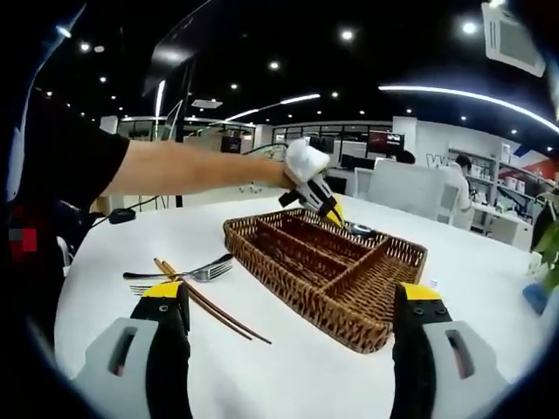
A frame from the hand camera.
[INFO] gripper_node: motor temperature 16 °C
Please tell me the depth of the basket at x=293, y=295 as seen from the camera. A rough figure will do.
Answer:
0.2 meters
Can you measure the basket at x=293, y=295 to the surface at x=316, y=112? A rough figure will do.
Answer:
6.0 meters
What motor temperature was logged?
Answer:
16 °C
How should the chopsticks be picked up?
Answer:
Grip them gently near the middle, keeping both sticks together.
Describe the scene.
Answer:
A white table in an office-like room holds a brown woven tray with compartments, with forks and chopsticks lying beside it. An arm reaches in from the left, holding a white, black and yellow device over the tray. Behind the table are chairs, shelves and people, under a dark ceiling with bright lights.
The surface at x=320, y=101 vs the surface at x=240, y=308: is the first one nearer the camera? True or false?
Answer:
false
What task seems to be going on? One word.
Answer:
Sorting
